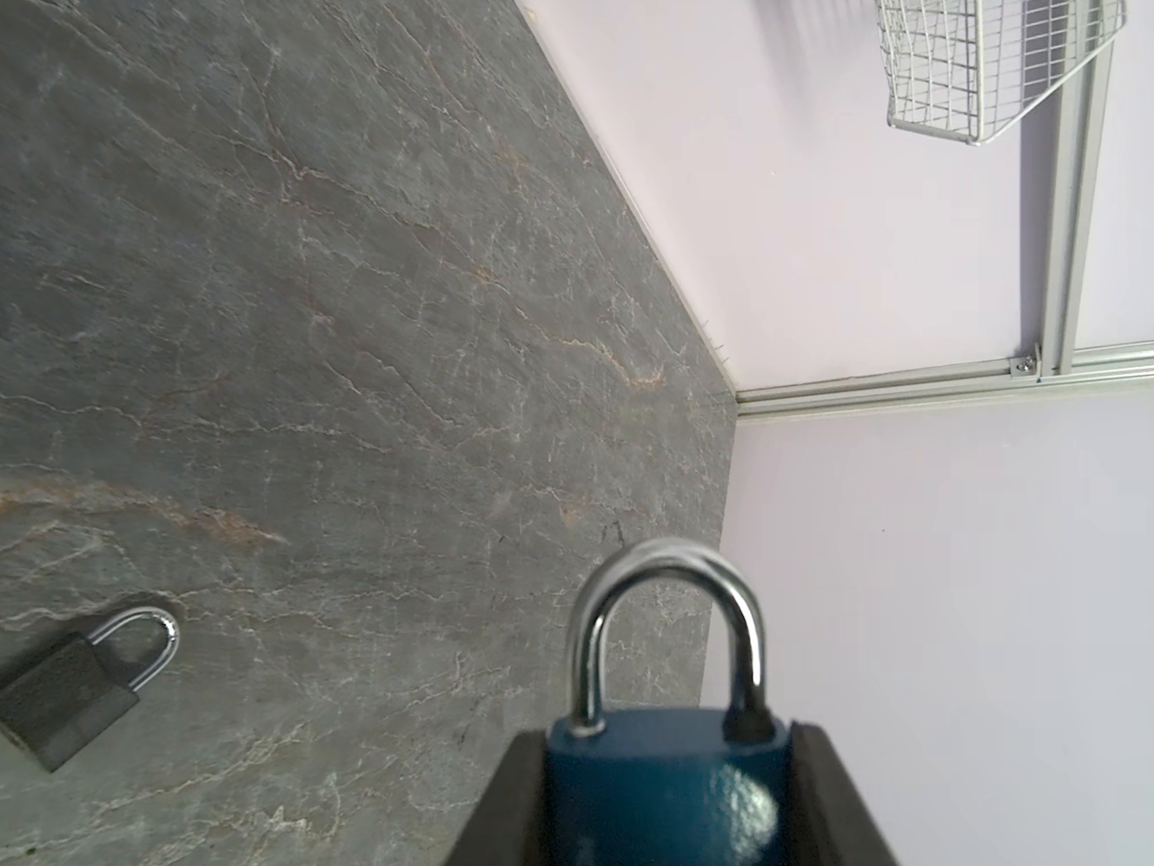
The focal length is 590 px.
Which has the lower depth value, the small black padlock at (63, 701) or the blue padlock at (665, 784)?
blue padlock
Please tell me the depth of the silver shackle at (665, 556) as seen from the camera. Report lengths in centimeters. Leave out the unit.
8.9
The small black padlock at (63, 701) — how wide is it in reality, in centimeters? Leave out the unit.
3.1
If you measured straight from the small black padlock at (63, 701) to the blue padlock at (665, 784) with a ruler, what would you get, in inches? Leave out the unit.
9.2
